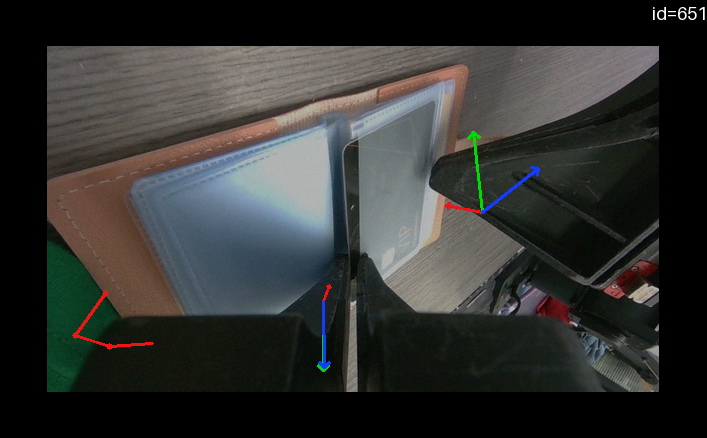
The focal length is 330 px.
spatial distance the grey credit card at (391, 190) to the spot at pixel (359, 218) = 2.1 centimeters.
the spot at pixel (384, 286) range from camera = 10.3 centimeters.
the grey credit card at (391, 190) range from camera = 14.5 centimeters.
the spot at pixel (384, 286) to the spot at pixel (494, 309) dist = 35.3 centimeters.
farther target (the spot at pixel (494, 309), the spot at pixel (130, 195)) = The spot at pixel (494, 309).
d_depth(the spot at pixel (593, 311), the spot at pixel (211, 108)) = 26.4 centimeters.
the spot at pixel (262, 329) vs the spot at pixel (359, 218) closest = The spot at pixel (262, 329).
